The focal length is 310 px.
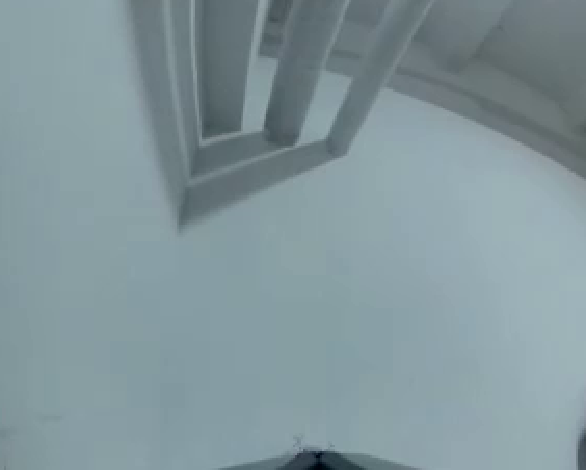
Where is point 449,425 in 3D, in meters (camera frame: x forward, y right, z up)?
(0.775, 0.485, -0.574)

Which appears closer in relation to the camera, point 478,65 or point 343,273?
point 343,273

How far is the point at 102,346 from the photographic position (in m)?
0.431

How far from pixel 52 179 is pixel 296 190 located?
817 mm

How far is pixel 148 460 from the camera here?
61.5 centimetres

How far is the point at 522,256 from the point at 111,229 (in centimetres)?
145.1

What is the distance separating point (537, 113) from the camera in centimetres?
217.2

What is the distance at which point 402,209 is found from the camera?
112.2 cm

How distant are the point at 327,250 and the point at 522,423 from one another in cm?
94.7

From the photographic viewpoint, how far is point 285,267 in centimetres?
92.7

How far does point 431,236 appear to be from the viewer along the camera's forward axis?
3.587ft

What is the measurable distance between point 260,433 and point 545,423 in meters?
1.074

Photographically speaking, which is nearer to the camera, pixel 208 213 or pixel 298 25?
pixel 298 25

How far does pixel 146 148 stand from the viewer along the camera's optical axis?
22.75 inches

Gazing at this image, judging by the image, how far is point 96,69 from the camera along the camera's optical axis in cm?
34.6

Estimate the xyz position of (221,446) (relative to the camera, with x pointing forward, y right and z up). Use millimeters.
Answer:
(665, -193, -517)

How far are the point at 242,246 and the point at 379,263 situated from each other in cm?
43.8

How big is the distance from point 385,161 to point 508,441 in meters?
1.142

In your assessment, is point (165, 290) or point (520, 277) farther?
point (520, 277)

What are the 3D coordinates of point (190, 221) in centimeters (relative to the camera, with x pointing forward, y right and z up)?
(94.1, -30.7, 4.6)

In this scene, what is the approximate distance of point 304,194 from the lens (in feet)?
3.489

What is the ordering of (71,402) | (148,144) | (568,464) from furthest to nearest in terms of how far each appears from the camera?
(568,464), (148,144), (71,402)

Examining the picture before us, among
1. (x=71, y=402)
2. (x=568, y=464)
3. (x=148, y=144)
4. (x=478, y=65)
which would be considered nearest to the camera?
(x=71, y=402)
